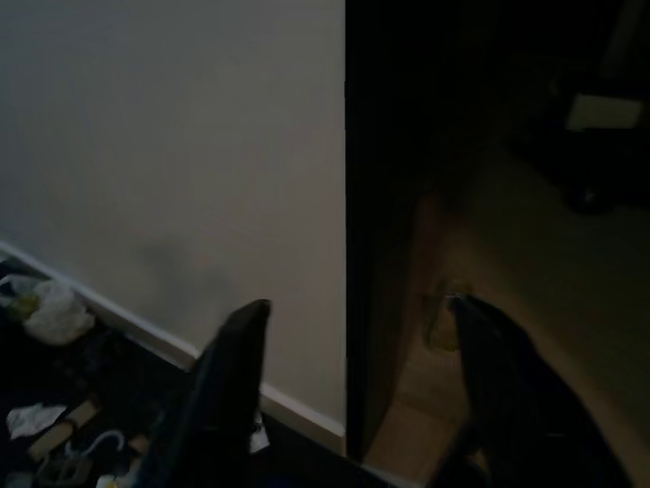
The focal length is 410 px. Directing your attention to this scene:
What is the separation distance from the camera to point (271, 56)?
328mm

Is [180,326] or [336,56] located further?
[180,326]

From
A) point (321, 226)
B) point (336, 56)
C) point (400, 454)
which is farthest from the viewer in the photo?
point (400, 454)

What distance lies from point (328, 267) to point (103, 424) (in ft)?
2.183

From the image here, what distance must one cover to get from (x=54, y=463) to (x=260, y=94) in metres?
0.805

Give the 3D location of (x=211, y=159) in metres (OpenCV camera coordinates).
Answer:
(-0.115, -0.089, 0.446)

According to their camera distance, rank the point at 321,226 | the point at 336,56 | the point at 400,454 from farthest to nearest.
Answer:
the point at 400,454, the point at 321,226, the point at 336,56

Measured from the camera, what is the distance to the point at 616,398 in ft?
2.738

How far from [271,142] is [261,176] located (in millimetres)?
46

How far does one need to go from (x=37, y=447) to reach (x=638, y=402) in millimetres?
1196

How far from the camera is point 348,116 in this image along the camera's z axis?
1.088 ft

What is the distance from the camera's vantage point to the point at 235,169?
1.431 feet

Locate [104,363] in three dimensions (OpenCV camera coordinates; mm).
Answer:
(-468, 268, 903)

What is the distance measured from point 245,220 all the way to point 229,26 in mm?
211

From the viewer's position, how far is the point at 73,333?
96.9cm

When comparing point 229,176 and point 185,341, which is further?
point 185,341

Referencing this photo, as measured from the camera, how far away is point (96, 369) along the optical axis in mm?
895

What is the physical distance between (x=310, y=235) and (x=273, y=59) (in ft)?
0.588

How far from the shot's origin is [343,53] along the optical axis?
295mm

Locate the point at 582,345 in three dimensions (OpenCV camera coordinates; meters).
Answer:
(0.596, 0.234, 0.915)

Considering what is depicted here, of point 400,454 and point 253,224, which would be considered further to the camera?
point 400,454

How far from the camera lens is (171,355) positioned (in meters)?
0.897

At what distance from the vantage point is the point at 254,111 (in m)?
0.373
